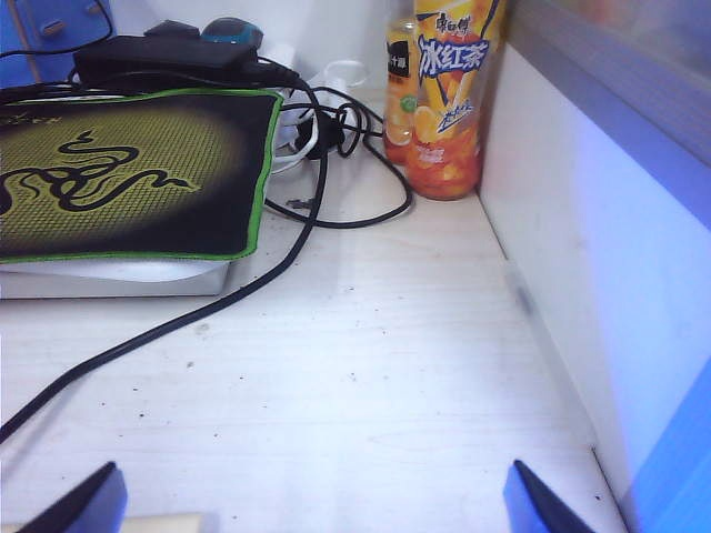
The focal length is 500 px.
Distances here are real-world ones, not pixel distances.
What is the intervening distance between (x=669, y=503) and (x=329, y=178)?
36.8cm

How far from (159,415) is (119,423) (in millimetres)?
20

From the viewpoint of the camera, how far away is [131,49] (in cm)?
47.6

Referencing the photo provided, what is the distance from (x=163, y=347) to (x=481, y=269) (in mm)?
220

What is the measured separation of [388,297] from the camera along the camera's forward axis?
342mm

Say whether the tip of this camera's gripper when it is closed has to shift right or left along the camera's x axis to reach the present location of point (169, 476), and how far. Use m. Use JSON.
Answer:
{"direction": "left", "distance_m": 0.081}

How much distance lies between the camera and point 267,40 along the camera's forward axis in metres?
0.64

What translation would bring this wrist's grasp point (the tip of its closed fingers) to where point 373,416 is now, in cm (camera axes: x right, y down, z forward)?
(1.5, 4.3, 16.9)

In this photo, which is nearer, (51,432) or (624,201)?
(624,201)

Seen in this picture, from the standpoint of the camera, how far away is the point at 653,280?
0.682ft

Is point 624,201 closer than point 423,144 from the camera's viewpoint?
Yes

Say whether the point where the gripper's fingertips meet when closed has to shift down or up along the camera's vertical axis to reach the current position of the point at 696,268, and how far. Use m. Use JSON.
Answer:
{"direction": "up", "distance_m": 0.036}

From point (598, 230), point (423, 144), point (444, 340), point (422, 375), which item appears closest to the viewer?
point (598, 230)

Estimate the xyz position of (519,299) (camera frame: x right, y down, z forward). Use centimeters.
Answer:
(10.6, 2.3, 34.0)

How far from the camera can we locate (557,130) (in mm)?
297

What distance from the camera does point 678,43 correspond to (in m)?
0.21

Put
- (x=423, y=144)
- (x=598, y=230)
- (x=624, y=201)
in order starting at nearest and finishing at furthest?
(x=624, y=201) → (x=598, y=230) → (x=423, y=144)

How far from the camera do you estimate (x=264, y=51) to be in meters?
0.60

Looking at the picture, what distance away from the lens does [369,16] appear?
24.82 inches

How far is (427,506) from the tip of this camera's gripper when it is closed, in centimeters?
15.4

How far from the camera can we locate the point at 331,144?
509mm

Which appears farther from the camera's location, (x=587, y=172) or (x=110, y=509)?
(x=587, y=172)

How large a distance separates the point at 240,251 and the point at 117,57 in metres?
0.31

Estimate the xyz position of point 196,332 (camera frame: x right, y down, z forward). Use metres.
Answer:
(-0.103, 0.042, 0.315)

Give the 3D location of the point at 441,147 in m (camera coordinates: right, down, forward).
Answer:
(0.066, -0.098, 0.421)

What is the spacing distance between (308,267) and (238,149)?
9.9cm

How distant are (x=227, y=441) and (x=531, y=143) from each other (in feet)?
0.85
